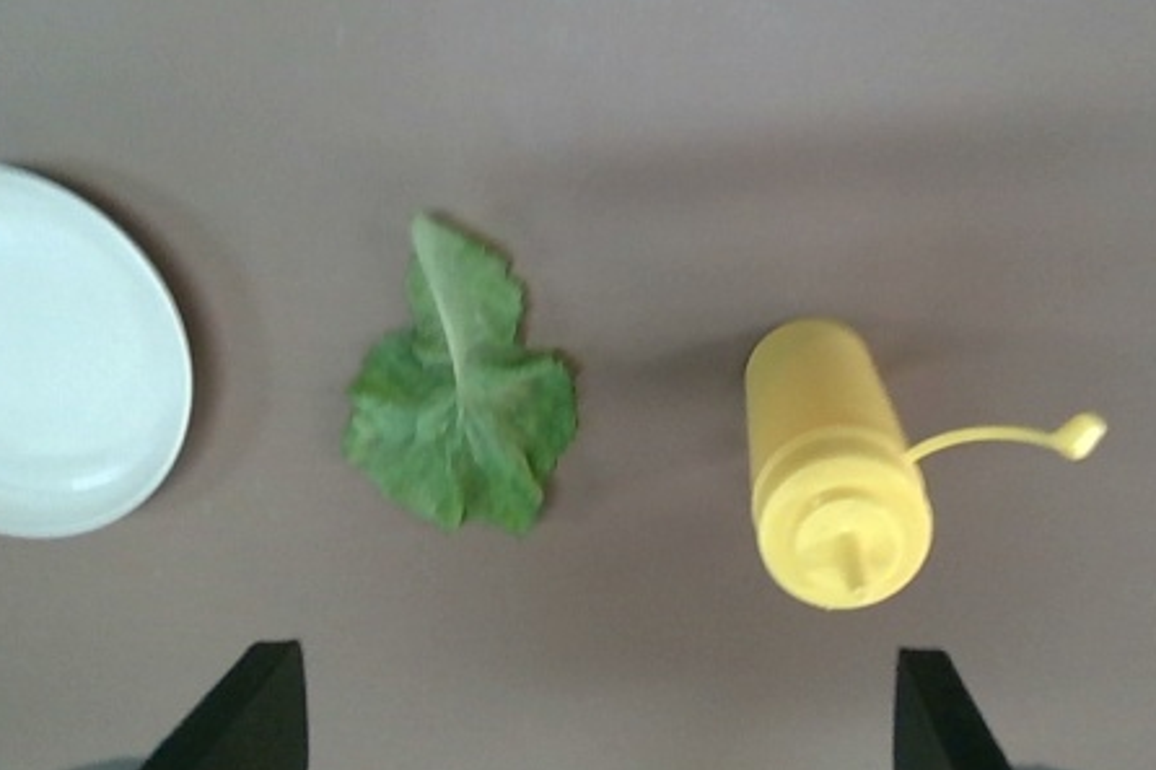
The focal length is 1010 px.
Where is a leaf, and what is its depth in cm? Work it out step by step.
Location: (460, 431)
Endpoints: (374, 348), (577, 425)
Size in the image = sqrt((577 - 374)^2 + (425 - 348)^2) = 217 px
True size: about 11.2 cm
Depth = focal length * true size / size in the image = 1010 * 11.2 / 217 = 52.1 cm
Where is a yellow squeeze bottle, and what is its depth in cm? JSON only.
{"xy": [841, 509], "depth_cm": 34.6}
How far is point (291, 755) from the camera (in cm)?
14.5
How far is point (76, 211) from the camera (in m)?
0.49
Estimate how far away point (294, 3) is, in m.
0.47
